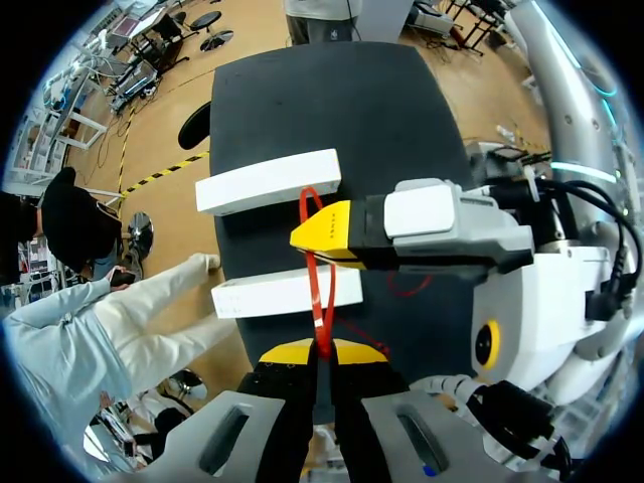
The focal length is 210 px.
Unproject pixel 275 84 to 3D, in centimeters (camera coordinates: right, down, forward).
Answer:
(-14.2, -45.5, 44.5)

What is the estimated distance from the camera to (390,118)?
0.46 meters

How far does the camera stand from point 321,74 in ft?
1.47

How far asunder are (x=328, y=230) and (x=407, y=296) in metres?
0.43

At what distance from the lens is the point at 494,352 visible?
0.07 metres

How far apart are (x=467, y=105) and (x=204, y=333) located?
253.4 centimetres

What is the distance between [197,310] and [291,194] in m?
1.33

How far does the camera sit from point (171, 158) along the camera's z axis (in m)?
1.19

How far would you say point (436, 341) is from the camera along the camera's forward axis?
0.49 m

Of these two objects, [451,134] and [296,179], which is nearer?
[296,179]

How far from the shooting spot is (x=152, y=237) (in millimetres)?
1215

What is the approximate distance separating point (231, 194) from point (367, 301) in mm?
369

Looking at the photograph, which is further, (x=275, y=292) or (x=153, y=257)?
(x=153, y=257)

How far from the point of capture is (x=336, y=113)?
455mm

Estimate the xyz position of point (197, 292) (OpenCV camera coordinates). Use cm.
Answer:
(-89.3, 30.1, 126.3)

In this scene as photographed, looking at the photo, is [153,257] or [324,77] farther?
[153,257]

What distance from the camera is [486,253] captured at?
78 mm
